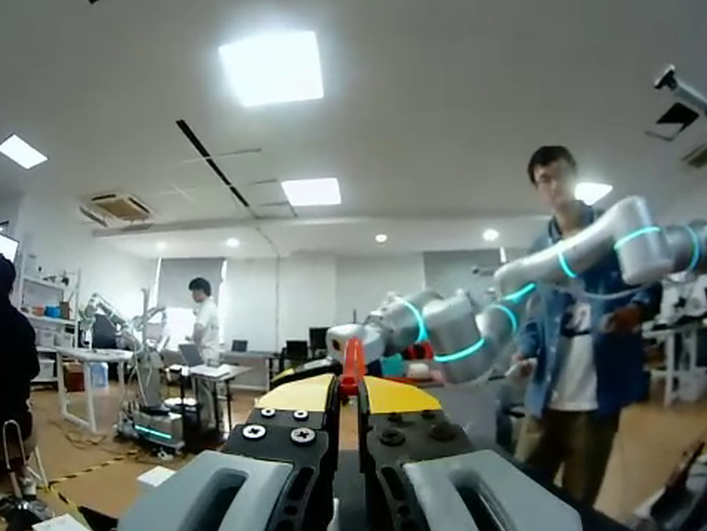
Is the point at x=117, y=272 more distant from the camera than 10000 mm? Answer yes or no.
No.
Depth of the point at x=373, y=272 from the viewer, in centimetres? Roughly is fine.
~524 cm.
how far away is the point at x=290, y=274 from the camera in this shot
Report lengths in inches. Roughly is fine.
~211 in.
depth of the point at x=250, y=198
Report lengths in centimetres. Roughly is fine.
~347 cm.
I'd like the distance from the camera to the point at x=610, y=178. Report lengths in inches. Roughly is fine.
~119 in.
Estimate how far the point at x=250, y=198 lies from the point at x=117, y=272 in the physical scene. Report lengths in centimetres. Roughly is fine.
~342 cm.
